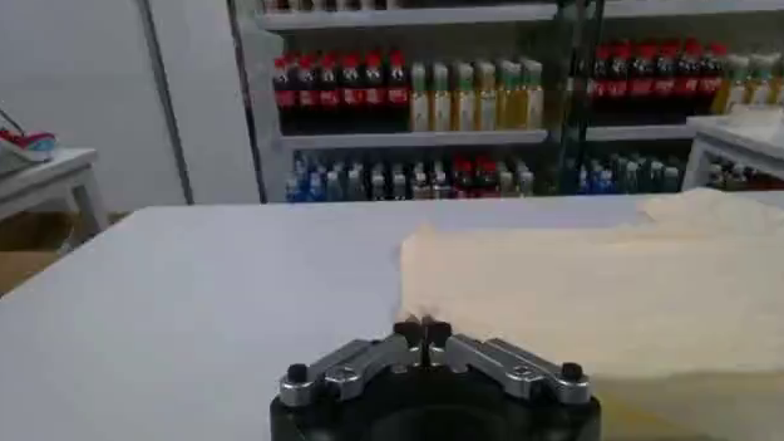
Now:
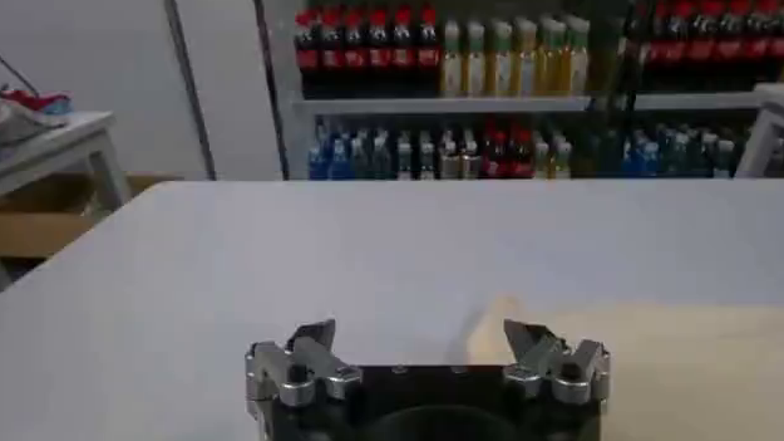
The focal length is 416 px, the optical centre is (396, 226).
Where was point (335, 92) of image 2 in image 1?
[311, 128]
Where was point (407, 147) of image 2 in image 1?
[380, 179]
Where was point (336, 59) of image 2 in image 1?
[312, 99]
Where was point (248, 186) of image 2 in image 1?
[226, 209]
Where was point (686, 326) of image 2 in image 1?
[593, 308]
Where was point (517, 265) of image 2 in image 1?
[459, 267]
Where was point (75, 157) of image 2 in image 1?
[59, 190]
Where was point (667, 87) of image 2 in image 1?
[615, 120]
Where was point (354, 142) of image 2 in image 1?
[330, 175]
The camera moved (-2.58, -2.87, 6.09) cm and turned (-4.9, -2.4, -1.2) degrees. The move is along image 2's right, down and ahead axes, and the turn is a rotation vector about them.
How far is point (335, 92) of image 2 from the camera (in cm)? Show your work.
Same point in image 1: (311, 128)
Lens distortion: small
With the camera's turn undone = (311, 128) rotated by (4.9, 2.4, 1.2) degrees = (330, 89)
Shift in x = 330 − 335 = -5 px, too small to triangulate
Depth ≈ 126.1 cm
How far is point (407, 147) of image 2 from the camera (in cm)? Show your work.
Same point in image 1: (380, 179)
Lens distortion: small
With the camera's turn undone = (380, 179) rotated by (4.9, 2.4, 1.2) degrees = (399, 142)
Shift in x = 399 − 407 = -8 px, too small to triangulate
Depth ≈ 132.5 cm
